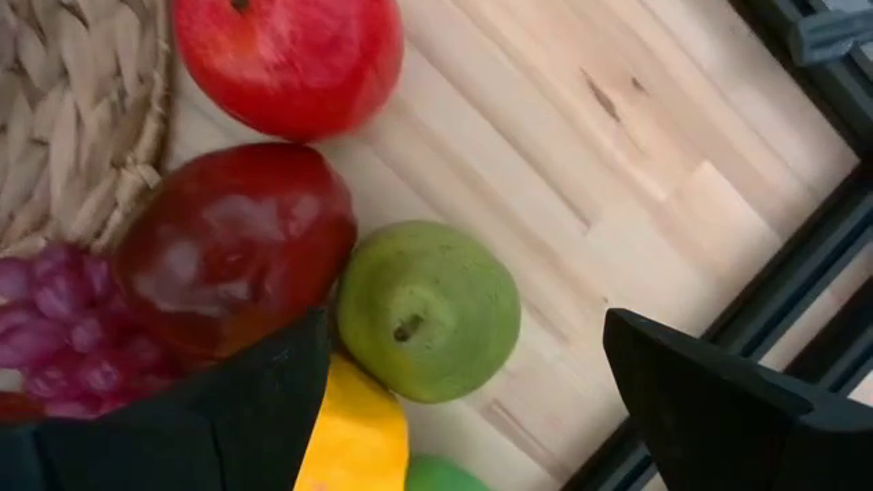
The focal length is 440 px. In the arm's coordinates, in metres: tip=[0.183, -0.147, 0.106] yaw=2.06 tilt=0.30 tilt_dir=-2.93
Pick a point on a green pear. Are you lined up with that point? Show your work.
Green pear: pixel (428, 313)
Spot straight below the gripper: (454, 295)
Offset right in the picture ≈ -0.008 m
Offset up in the picture ≈ -0.005 m
Picture right, in the arm's axes = (cos(yaw), sin(yaw)) = (cos(2.06), sin(2.06)) = (-0.470, 0.883)
Picture up, in the arm's axes = (-sin(yaw), cos(yaw)) = (-0.883, -0.470)
Move = offset right × picture right + offset up × picture up = -0.008 × (-0.470, 0.883) + (-0.005) × (-0.883, -0.470) = (0.008, -0.005) m
Goal = tip + move = (0.183, -0.147) + (0.008, -0.005) = (0.191, -0.152) m
Length of the move = √(0.008² + (-0.005)²) = 0.009 m
Lined up (within 0.02 m)? 0.009 < 0.02, so yes
